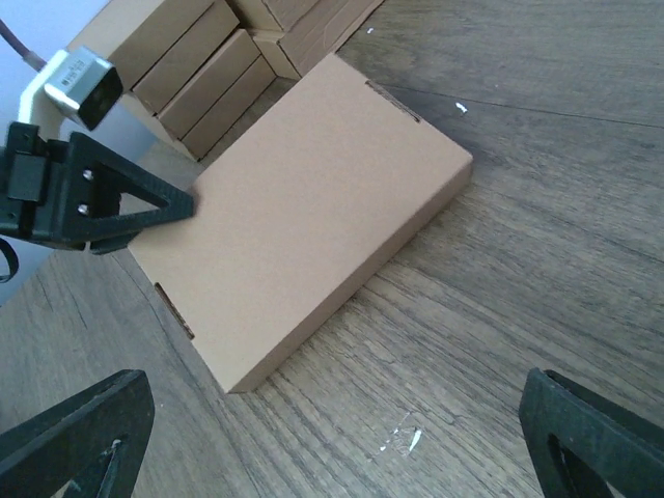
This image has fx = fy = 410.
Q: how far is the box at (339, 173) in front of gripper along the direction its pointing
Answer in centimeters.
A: 17.9 cm
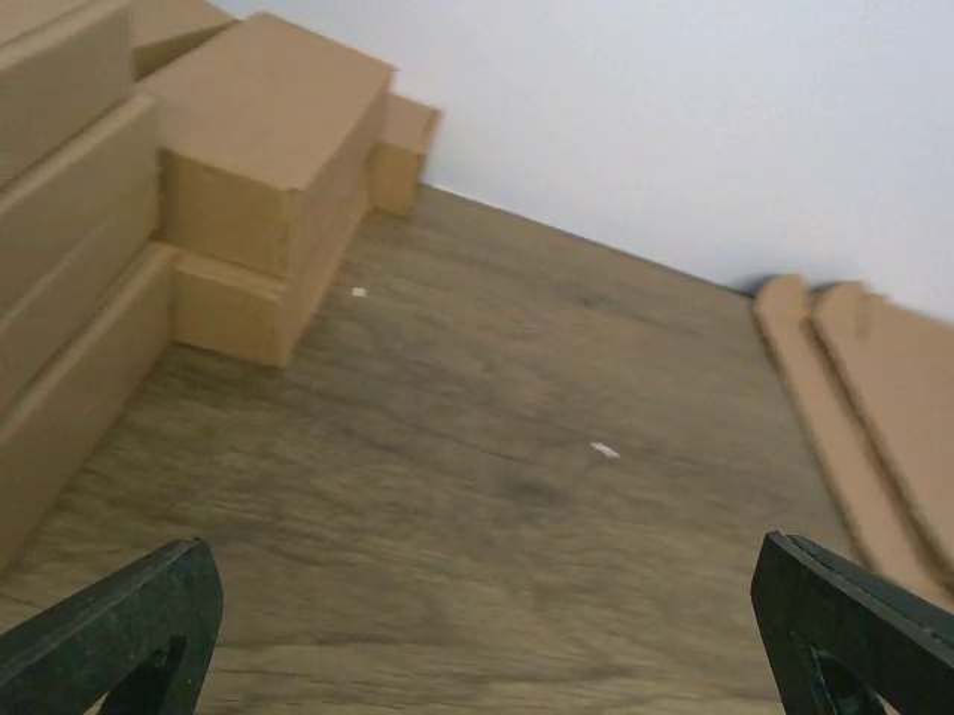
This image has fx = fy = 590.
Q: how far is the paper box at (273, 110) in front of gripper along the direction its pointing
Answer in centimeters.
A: 24.5 cm
